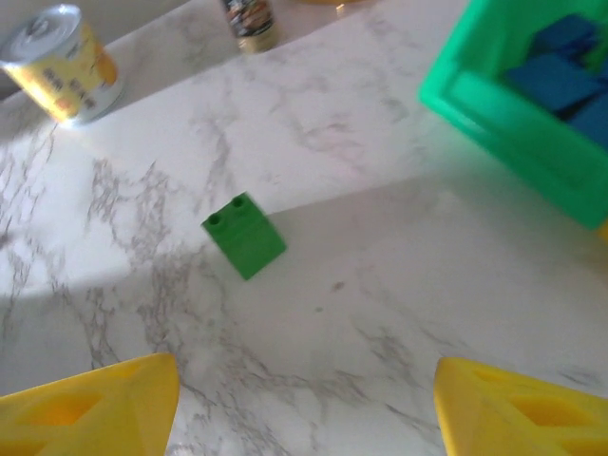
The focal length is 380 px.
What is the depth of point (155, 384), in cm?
8.1
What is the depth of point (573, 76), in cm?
20.0
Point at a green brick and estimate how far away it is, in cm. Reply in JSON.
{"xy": [242, 236], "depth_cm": 20.6}
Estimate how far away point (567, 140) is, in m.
0.17
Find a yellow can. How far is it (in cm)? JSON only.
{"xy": [62, 61], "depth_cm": 28.6}
